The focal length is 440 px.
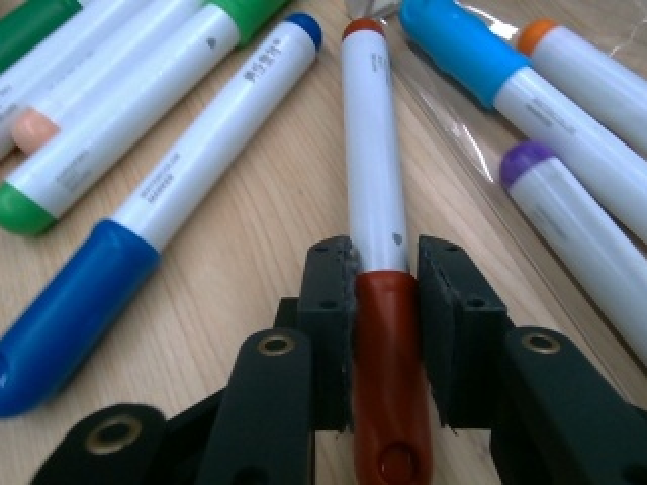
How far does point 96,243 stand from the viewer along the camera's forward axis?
10.6cm

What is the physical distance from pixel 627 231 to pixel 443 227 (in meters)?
0.048

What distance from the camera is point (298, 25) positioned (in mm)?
137

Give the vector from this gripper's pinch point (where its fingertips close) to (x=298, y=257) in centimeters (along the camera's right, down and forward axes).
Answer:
(-2.2, -0.3, 0.7)

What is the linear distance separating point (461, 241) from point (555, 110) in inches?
1.72

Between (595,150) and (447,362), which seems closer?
(447,362)

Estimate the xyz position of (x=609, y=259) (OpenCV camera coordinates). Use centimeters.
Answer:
(6.8, 0.4, 10.0)

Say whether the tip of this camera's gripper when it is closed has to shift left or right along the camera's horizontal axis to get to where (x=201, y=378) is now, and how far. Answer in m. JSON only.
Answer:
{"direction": "left", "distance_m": 0.044}

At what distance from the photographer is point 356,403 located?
0.261 feet

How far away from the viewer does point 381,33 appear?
0.135 meters

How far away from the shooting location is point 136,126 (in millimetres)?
129

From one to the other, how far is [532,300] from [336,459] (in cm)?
6.3

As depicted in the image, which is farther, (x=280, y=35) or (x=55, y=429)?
(x=280, y=35)

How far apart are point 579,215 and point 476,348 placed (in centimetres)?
5.9

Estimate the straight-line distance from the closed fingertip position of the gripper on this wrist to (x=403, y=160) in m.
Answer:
0.037

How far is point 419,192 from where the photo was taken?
12.5cm

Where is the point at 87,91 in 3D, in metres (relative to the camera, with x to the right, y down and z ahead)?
(-0.067, -0.043, 0.129)

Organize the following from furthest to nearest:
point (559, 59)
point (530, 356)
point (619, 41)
point (619, 41) → point (559, 59) → point (530, 356)

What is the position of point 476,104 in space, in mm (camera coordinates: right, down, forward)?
(49, -44, 137)

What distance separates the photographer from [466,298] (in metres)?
0.068

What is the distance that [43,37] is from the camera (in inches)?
5.59

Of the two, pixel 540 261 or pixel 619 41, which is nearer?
pixel 540 261

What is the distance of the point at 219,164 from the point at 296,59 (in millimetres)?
41

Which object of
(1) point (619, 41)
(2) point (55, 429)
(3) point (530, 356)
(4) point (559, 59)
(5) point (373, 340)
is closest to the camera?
(3) point (530, 356)

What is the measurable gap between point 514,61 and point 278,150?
0.240 ft

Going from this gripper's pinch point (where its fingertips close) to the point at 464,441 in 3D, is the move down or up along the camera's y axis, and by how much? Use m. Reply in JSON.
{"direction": "down", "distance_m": 0.034}

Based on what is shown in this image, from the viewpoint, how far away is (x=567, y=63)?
0.410 feet
